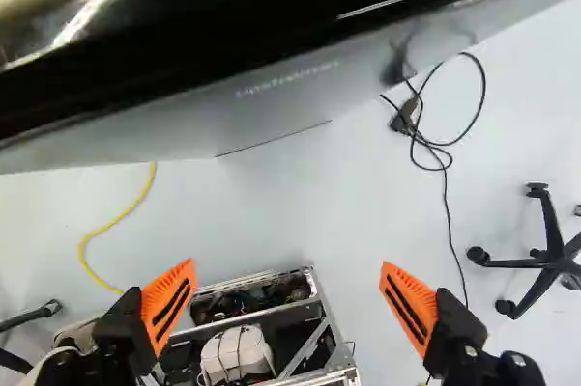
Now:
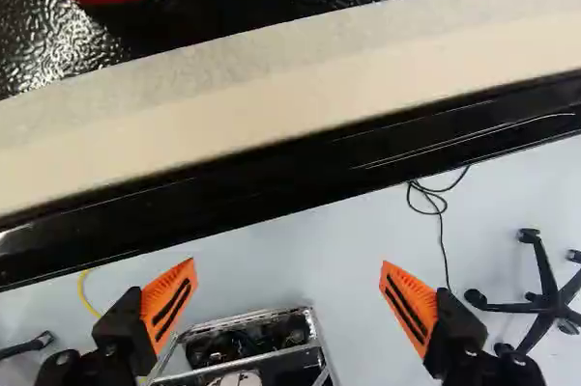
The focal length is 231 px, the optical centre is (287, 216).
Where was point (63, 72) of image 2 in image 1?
out of view
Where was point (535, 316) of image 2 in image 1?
[538, 270]
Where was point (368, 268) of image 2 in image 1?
[369, 228]
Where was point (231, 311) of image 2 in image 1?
[233, 273]
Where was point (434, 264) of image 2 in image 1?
[437, 225]
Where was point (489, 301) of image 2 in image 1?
[492, 258]
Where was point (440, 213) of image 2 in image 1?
[445, 169]
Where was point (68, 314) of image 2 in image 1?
[72, 281]
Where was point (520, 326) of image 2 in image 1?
[523, 281]
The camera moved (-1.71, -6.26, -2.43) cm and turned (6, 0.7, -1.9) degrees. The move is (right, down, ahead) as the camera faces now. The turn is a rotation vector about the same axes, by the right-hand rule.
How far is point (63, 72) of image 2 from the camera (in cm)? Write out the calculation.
Match in image 1: out of view, so can't triangulate
Depth by eye: about 11.0 cm
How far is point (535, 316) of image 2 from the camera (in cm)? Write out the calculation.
Match in image 1: (538, 270)
Lens distortion: too large to triangulate
Depth by eye: about 113.1 cm
